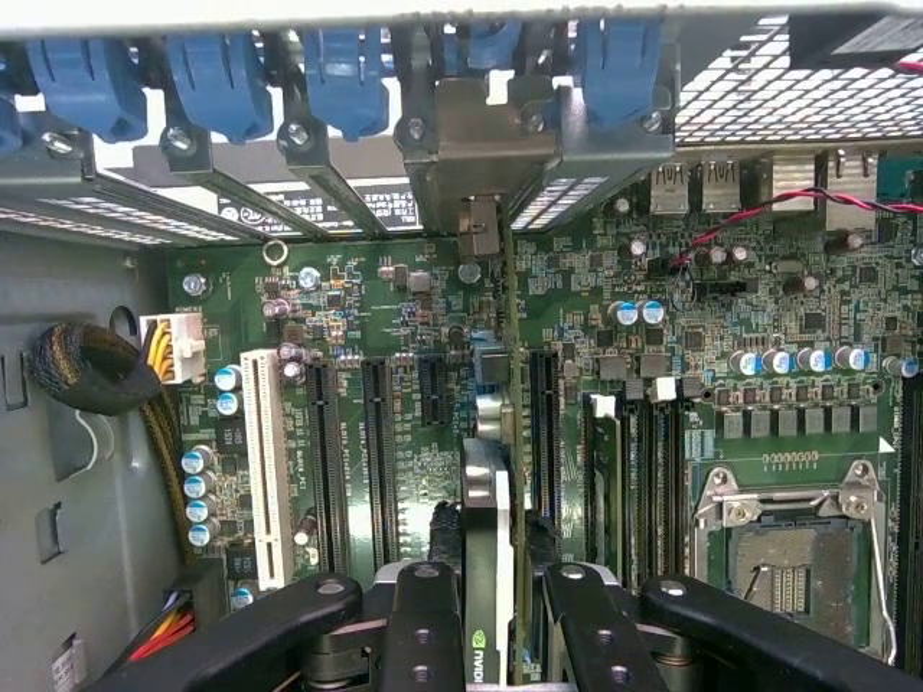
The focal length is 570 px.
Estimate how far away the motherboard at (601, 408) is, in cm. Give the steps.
Actual size ≈ 26.3 cm
Endpoints: (210, 377), (903, 432)
Apparent size = √((903 − 210)² + (432 − 377)²) = 695 px
Distance from the camera = focal length × actual size / apparent size = 570 × 26.3 / 695 = 21.6 cm
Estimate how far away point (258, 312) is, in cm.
20.7
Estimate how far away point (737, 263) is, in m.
0.208
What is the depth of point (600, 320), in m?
0.211
